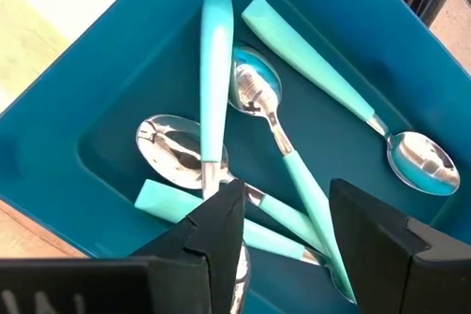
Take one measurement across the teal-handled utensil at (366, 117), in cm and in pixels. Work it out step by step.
True span ≈ 19.3 cm
Edge pixels: (242, 13), (454, 191)
Span in the image = √((454 - 242)² + (191 - 13)²) = 277 px
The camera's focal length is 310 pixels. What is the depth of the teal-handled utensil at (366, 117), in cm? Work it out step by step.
Distance = focal length × true span / span in the image = 310 × 19.3 / 277 = 21.6 cm
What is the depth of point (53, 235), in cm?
17.9
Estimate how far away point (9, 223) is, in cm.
17.3
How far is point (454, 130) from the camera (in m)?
0.211
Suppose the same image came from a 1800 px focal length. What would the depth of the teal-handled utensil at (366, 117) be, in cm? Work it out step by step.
Distance = focal length × true span / span in the image = 1800 × 19.3 / 277 = 125.4 cm
